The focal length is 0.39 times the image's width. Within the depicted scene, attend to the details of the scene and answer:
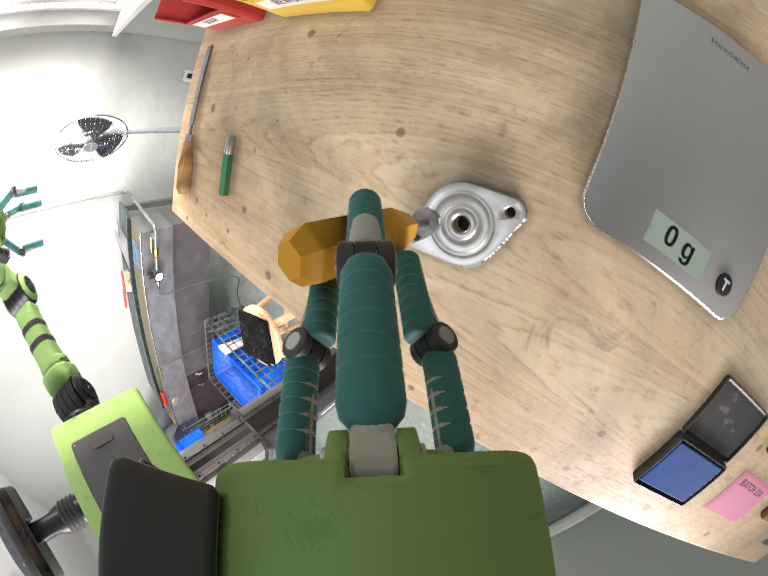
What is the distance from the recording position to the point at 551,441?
0.776 ft

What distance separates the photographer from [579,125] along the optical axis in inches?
6.37

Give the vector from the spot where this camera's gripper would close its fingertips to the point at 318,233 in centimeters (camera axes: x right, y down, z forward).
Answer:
(-1.7, -0.7, -2.5)

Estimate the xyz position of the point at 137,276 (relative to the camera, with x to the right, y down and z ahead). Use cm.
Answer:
(-148.4, -6.9, 135.4)

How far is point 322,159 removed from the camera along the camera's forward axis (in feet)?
0.924

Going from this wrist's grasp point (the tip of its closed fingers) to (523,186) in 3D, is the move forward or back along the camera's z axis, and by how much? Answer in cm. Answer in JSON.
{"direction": "forward", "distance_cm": 6.7}

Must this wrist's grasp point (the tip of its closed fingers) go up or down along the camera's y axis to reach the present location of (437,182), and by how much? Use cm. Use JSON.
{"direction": "up", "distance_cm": 7.4}

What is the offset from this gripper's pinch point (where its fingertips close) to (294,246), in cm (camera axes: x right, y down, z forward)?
(-2.4, -0.2, -3.0)

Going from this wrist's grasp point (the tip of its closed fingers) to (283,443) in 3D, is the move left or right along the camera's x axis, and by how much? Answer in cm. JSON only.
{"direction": "left", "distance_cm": 2.5}

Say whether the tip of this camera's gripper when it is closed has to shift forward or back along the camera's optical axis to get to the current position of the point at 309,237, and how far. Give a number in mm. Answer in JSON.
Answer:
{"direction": "back", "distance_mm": 28}

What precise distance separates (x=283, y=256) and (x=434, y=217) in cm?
10.8

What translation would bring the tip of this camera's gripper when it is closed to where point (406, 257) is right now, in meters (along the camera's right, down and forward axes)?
(0.018, -0.001, 0.008)

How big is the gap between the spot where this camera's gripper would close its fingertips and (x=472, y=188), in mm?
117

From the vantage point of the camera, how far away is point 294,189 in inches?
12.25

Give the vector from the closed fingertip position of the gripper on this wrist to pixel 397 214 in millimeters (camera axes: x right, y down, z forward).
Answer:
(15, -25, 17)

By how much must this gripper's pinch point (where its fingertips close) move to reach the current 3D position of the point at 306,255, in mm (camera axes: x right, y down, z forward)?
(-20, 2, -30)

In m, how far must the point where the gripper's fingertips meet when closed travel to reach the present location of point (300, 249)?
0.037

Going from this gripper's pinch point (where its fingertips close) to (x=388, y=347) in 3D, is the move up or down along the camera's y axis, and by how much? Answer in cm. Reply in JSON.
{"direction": "down", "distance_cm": 2.5}

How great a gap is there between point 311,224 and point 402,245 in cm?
5.6
